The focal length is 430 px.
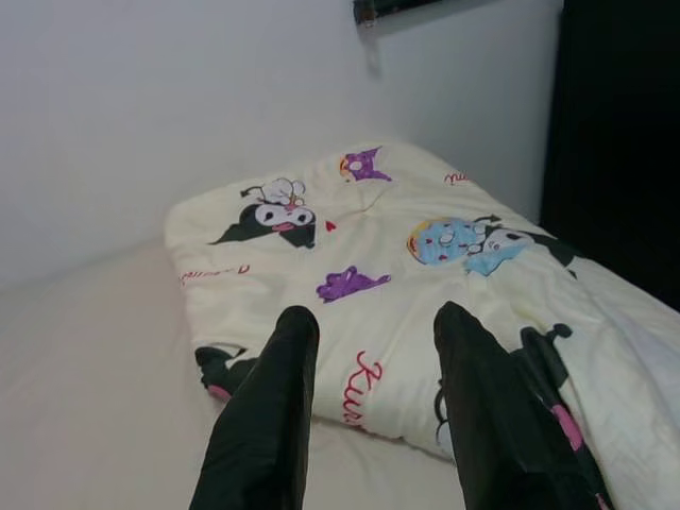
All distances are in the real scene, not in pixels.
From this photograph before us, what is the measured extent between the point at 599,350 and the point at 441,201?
1.564ft

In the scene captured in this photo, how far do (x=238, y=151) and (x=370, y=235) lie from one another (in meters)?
0.373

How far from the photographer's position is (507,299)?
1.651 feet

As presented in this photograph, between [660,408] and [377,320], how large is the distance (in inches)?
11.11

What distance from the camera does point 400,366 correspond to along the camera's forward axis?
0.476m

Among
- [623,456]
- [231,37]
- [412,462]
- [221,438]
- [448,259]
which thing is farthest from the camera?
[231,37]

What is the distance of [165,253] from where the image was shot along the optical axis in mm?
928

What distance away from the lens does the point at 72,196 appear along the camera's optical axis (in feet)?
2.865

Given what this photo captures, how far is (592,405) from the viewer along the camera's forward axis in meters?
0.382

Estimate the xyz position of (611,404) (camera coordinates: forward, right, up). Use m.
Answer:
(0.378, 0.234, -0.131)

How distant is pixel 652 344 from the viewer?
0.448 metres

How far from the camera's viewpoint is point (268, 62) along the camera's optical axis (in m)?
0.881

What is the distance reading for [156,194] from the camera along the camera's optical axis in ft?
3.048

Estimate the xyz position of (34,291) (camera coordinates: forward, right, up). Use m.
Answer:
(0.897, -0.643, -0.077)

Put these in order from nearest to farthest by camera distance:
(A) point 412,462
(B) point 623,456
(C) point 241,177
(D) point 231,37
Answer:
(B) point 623,456 → (A) point 412,462 → (D) point 231,37 → (C) point 241,177

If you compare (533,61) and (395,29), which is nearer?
(395,29)

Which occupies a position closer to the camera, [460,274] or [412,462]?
[412,462]

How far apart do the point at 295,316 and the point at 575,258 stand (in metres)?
0.666

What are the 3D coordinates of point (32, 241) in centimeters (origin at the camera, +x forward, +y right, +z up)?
(88.8, -64.1, 2.7)

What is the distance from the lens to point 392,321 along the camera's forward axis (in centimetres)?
52.0

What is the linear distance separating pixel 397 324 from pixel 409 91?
69.1 centimetres

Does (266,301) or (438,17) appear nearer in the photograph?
(266,301)

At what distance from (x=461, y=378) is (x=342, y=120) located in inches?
38.09
